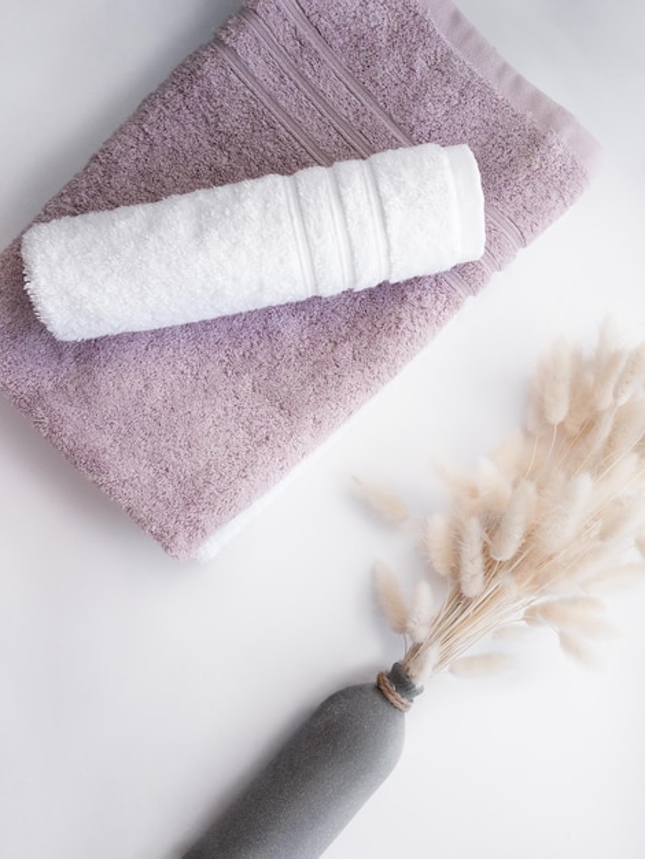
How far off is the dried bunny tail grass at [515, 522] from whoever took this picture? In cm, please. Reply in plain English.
The dried bunny tail grass at [515, 522] has a depth from the camera of 80.7 centimeters.

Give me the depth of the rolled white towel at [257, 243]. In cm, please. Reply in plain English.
In this image, the depth of the rolled white towel at [257, 243] is roughly 74.2 centimeters.

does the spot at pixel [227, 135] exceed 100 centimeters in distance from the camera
no

